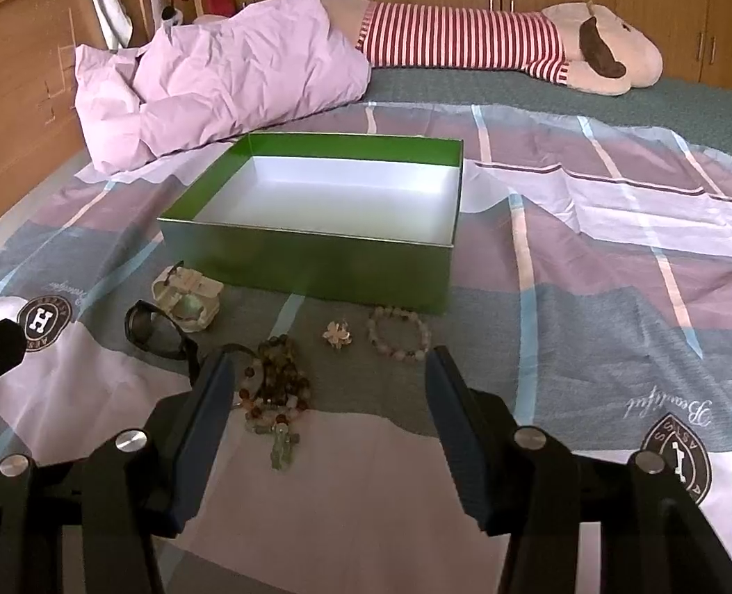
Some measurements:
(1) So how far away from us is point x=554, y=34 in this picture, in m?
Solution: Relative to the camera, point x=554, y=34 sits at a depth of 0.825 meters.
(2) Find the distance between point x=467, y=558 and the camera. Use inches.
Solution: Point x=467, y=558 has a depth from the camera of 8.6 inches.
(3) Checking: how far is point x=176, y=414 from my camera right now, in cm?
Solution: From where the picture was taken, point x=176, y=414 is about 8.6 centimeters away.
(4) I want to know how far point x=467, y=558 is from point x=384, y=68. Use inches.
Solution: The straight-line distance between point x=467, y=558 and point x=384, y=68 is 40.4 inches.
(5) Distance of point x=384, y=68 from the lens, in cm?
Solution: The distance from the camera to point x=384, y=68 is 95.0 centimeters.
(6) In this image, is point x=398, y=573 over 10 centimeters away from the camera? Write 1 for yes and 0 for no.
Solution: 1
